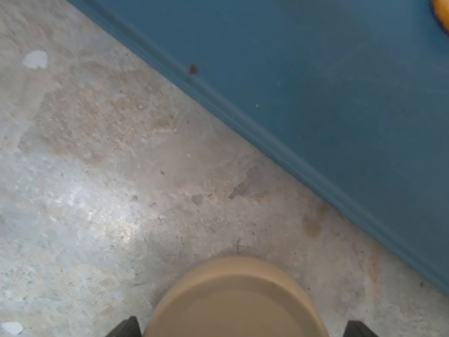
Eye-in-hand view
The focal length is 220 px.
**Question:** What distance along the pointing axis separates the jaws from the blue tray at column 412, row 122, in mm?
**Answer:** 51 millimeters

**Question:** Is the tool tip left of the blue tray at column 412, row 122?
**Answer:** Yes

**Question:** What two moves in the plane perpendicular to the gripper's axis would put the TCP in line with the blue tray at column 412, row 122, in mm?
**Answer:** 82 millimeters to the right, 72 millimeters up

